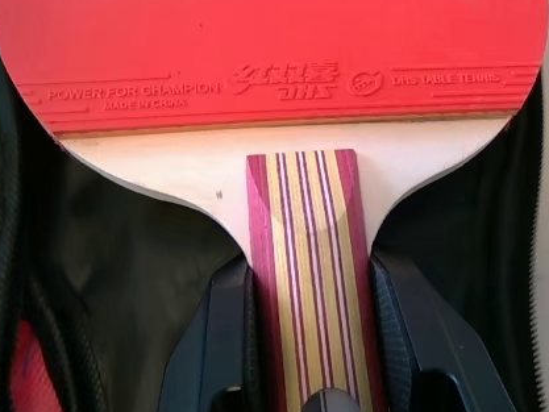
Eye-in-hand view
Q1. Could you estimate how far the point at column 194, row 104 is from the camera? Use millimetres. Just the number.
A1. 126

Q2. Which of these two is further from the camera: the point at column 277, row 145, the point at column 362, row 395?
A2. point at column 277, row 145

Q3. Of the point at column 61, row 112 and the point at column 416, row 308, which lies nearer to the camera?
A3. point at column 416, row 308

